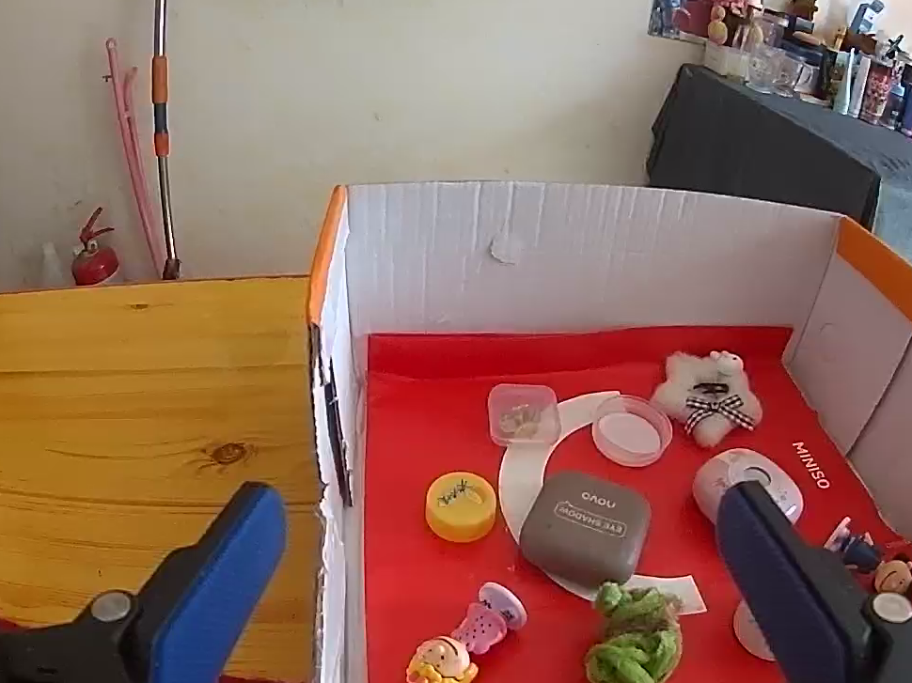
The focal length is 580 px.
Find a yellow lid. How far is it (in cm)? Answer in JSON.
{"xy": [463, 506], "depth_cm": 22.6}
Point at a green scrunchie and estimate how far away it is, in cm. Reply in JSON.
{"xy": [632, 645], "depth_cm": 16.4}
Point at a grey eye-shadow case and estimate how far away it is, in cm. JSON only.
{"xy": [585, 528], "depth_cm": 21.4}
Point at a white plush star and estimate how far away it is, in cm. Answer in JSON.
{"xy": [707, 396], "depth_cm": 29.2}
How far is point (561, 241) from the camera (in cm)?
28.0
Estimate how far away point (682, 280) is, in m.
0.301
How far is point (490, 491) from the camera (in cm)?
23.4
